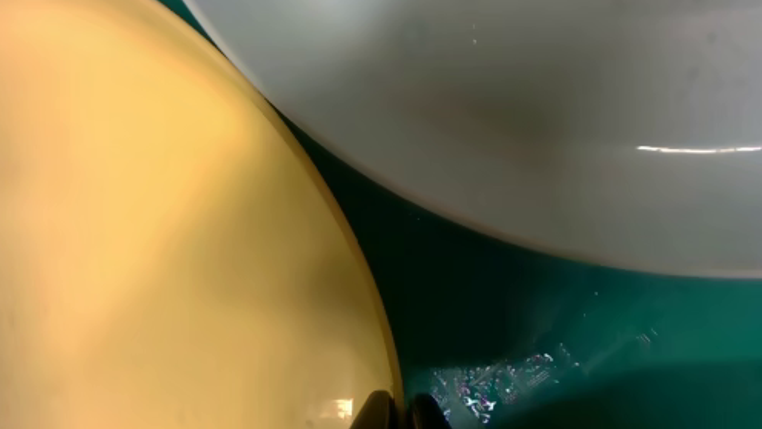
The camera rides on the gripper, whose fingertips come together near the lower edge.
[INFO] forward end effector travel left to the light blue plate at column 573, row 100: 1.7 cm
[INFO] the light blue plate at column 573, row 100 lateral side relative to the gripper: right
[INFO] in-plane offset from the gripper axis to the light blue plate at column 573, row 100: 3.0 cm to the right, 5.7 cm up
